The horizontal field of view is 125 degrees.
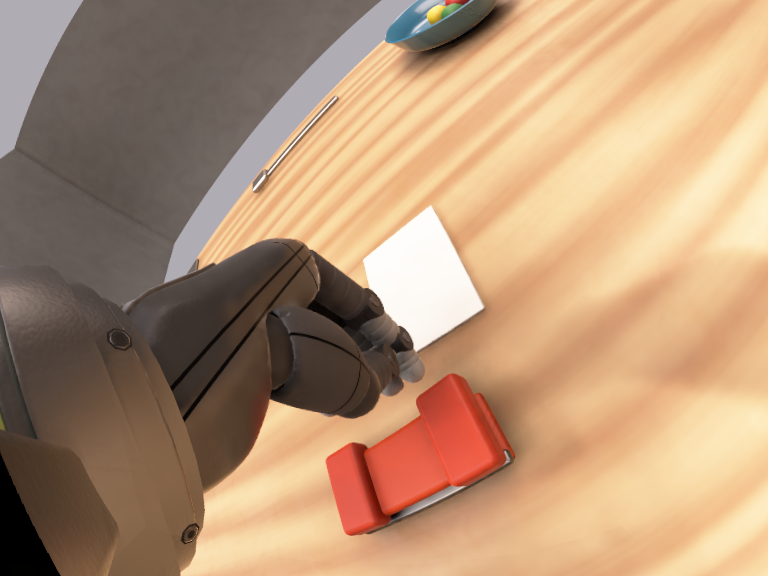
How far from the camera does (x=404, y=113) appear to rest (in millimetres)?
351

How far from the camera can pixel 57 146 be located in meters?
3.888

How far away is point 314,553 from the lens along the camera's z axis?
7.36 inches

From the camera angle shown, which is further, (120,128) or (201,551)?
(120,128)

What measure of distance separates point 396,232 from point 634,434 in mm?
213

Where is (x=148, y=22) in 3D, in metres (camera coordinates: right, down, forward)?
(-3.600, -4.058, 3.418)

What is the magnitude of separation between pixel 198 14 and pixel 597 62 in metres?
6.073

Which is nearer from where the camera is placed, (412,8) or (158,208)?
(412,8)

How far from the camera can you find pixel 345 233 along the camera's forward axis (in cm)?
32.0

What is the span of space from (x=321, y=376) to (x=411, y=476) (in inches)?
4.12

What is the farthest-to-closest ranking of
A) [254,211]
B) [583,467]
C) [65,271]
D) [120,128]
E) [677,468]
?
[120,128] → [65,271] → [254,211] → [583,467] → [677,468]

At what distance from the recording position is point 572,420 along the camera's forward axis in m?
0.133

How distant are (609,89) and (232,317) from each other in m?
0.267

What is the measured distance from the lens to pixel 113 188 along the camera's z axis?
4.854 m

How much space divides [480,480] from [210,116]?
20.489 ft

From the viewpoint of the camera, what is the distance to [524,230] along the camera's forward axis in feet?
0.634

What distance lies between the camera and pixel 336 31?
15.109ft

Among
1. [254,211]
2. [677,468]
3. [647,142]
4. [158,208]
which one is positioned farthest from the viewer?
[158,208]

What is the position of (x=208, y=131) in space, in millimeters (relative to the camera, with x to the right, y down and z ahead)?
(-2938, -2620, 4987)

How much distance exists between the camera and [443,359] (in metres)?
0.195

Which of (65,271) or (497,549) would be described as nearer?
(497,549)

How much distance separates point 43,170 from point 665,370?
24.881 ft

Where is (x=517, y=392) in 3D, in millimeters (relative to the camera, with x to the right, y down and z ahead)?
(65, 51, 157)
